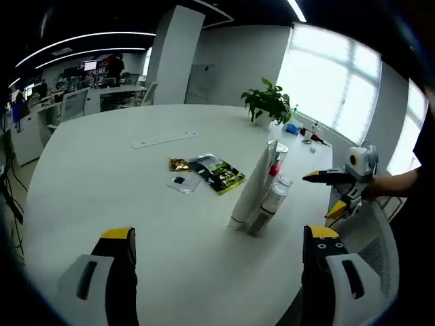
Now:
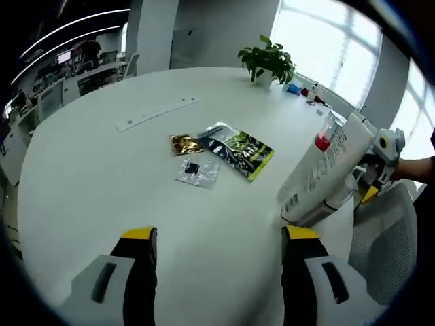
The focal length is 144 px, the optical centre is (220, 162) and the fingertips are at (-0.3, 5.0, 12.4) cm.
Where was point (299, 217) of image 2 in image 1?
[245, 218]
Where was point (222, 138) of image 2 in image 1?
[207, 164]
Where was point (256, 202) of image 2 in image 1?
[219, 209]
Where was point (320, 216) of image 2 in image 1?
[261, 218]
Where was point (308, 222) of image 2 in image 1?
[254, 225]
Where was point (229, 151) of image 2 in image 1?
[209, 174]
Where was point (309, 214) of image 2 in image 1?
[253, 216]
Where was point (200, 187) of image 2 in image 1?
[182, 193]
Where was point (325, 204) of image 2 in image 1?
[262, 207]
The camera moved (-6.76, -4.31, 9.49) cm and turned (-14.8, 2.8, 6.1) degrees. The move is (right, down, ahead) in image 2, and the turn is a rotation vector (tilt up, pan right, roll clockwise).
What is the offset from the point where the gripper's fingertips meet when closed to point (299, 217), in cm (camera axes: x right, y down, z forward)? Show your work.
Same point in image 1: (245, 218)
Lens distortion: too large to triangulate
Depth by eye ≈ 15.6 cm
Right of the camera ≈ 10.2 cm
Down from the camera ≈ 7.1 cm
From the fingertips = (right, down, depth) - fingertips = (10.2, 7.1, 15.6) - (-0.3, 5.0, 12.4) = (10.5, 2.1, 3.2) cm
Between the fingers? no
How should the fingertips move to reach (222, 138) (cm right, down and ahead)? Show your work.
Same point in image 1: (207, 164)
Lens distortion: small
With the camera's turn undone = (207, 164) rotated by (14.8, -2.8, -6.1) degrees = (198, 128)
Disparity in x = 198 - 222 = -24 px
Pixels from centre = 198 - 220 = -22 px
Depth = (focal length × move right - pixels from centre × move ahead) / disparity = (144 × (-6.76) - (-22) × 9.49) / (-24) = (-973.44 - (-208.78)) / (-24) = -764.66 / (-24) = 31.9 cm
Right of the camera = (x - centre x) × depth / focal length = (222 - 220) × 31.9 / 144 = 0.4 cm
Down from the camera = (y - centre y) × depth / focal length = (138 - 162) × 31.9 / 144 = -5.3 cm
From the fingertips = (right, down, depth) - fingertips = (0.4, -5.3, 31.9) - (-0.3, 5.0, 12.4) = (0.7, -10.3, 19.5) cm
Between the fingers? no
